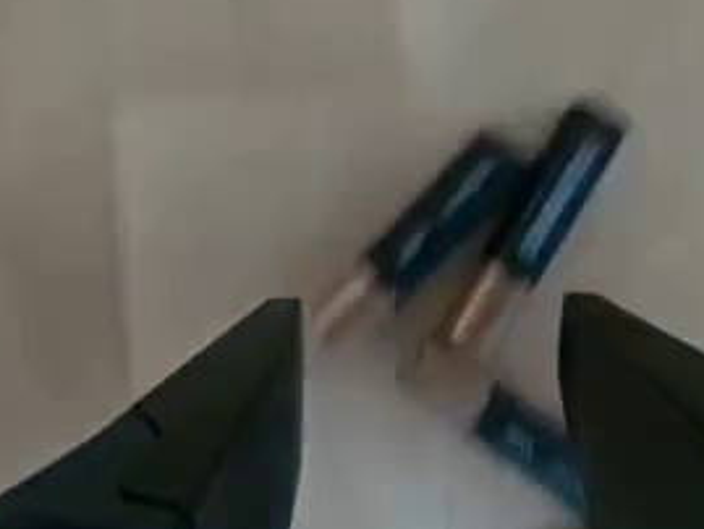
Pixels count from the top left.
Operator: So how far away from us is the batteries at (x=498, y=229) in this picture, in cm?
Robot: 13.7 centimeters.
Operator: What's the depth of the surface at (x=422, y=85) in this frame, in cm?
Robot: 13.7 centimeters.
Operator: I want to know how far the surface at (x=22, y=87) is from the camera. Report lengths in cm.
Robot: 13.4 centimeters.
Operator: Range to the surface at (x=558, y=100), in cm?
Robot: 13.9 centimeters.
Operator: How much distance lies between the surface at (x=608, y=221) and the surface at (x=22, y=87), point to point, in cm?
Robot: 9.8 centimeters.
Operator: i need the depth for the surface at (x=310, y=407)
Report lengths in cm.
Robot: 14.2 centimeters.
Operator: Now find how far the batteries at (x=498, y=229) is from the surface at (x=519, y=100). Report lengths in cm.
Robot: 2.1 centimeters.
Operator: What's the camera's distance to the surface at (x=608, y=221), in cm?
Robot: 14.1 centimeters.
